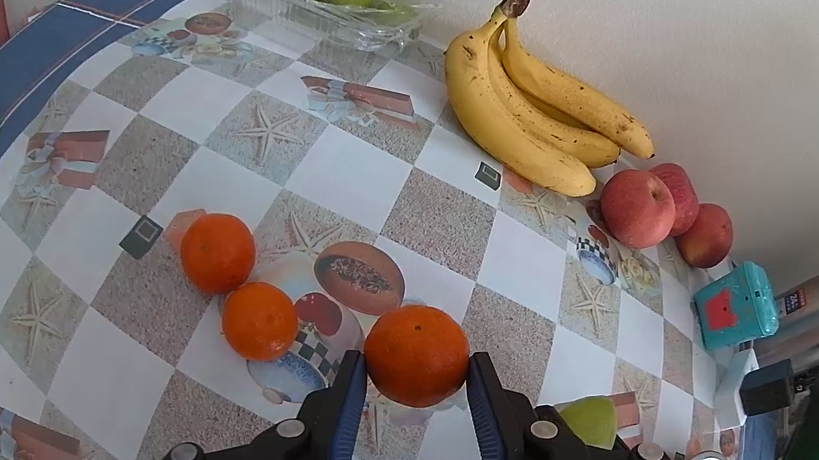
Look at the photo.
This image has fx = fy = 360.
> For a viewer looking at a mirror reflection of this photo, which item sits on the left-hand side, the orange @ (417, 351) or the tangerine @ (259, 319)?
the orange
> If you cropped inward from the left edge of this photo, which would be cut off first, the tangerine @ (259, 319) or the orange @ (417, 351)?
the tangerine
